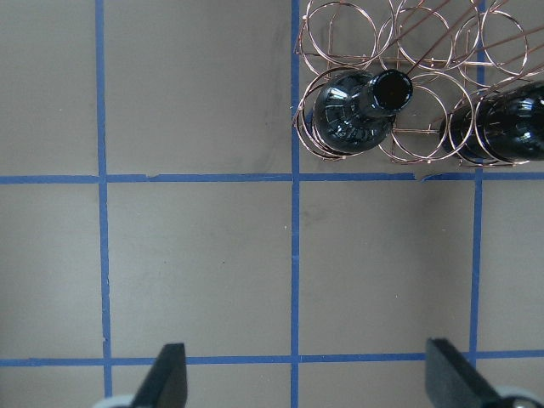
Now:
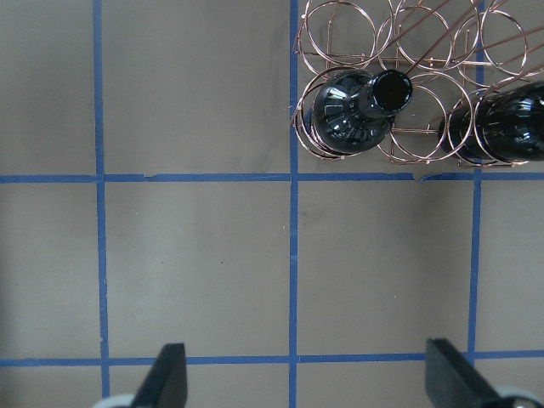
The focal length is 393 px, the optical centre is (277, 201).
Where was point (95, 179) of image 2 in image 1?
[97, 180]
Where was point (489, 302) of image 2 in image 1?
[490, 301]
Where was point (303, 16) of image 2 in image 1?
[305, 17]
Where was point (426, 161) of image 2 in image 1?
[427, 160]
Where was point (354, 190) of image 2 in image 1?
[356, 190]
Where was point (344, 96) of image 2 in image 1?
[345, 96]
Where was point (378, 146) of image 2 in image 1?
[379, 146]
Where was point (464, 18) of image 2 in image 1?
[465, 18]
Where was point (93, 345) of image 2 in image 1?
[95, 345]
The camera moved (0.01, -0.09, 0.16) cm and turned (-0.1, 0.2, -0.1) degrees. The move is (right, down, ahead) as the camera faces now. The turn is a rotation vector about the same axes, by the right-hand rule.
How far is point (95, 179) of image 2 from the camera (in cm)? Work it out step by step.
In image 1: (97, 180)
Lens distortion: small
Corrected for the turn = (97, 180) rotated by (0.1, -0.2, 0.1) degrees = (95, 179)
Parallax in x = 95 - 95 = 0 px, too small to triangulate
Depth by eye: about 49.5 cm
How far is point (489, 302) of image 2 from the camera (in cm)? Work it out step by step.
In image 1: (490, 301)
Lens distortion: small
Corrected for the turn = (490, 301) rotated by (0.1, -0.2, 0.1) degrees = (488, 300)
Parallax in y = 300 - 302 = -2 px, too small to triangulate
Depth by eye: about 52.1 cm
